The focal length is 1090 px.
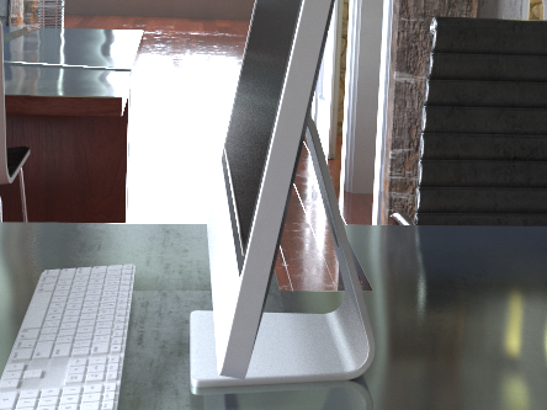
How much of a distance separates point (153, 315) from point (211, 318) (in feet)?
0.24

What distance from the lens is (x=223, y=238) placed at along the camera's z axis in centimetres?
118

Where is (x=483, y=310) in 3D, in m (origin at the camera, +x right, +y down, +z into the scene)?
(0.26, 0.13, 1.37)

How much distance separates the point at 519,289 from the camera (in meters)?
1.45

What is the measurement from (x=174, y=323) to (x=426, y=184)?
0.89 meters

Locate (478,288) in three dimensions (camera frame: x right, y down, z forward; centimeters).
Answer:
(27, 11, 145)

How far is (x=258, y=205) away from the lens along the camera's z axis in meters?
0.94

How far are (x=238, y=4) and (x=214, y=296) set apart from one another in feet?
36.3

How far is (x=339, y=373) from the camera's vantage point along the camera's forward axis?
1.16m

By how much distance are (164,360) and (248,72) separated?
0.34 m

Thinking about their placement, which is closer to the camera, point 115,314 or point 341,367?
point 341,367

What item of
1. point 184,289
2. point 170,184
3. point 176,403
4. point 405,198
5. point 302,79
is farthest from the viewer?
point 170,184

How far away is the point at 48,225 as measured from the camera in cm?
166

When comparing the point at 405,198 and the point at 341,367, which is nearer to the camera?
the point at 341,367

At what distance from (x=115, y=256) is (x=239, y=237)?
53 centimetres

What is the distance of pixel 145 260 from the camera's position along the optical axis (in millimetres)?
1518

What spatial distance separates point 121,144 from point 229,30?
744 cm

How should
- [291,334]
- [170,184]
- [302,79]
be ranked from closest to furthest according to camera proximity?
[302,79]
[291,334]
[170,184]

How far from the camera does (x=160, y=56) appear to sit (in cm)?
885

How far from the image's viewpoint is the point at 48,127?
11.9ft

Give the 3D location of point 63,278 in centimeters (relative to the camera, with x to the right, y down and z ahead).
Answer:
(-26, 9, 140)

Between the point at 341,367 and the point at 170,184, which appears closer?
the point at 341,367

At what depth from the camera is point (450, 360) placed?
122 cm
